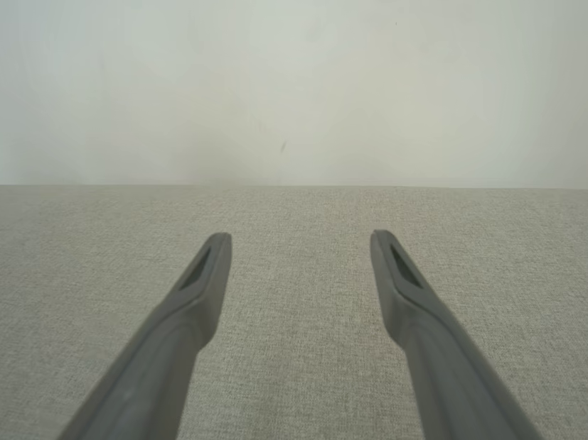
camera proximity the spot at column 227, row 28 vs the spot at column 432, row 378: The spot at column 432, row 378.
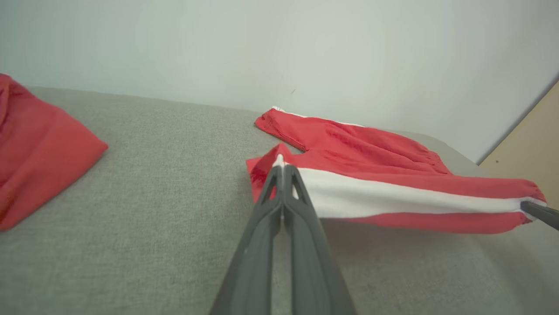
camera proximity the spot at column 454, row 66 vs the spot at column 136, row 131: The spot at column 136, row 131.
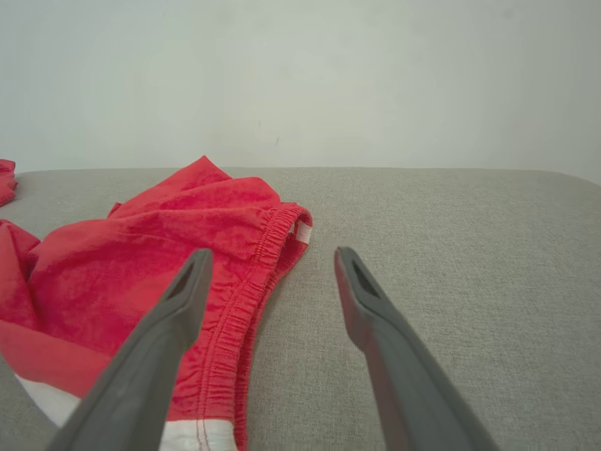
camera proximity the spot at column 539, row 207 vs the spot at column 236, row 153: The spot at column 539, row 207.
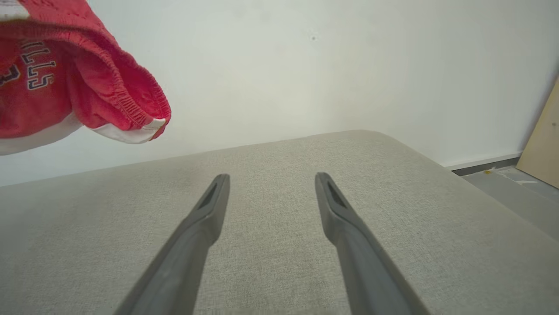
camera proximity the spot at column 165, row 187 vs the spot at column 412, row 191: The spot at column 412, row 191.
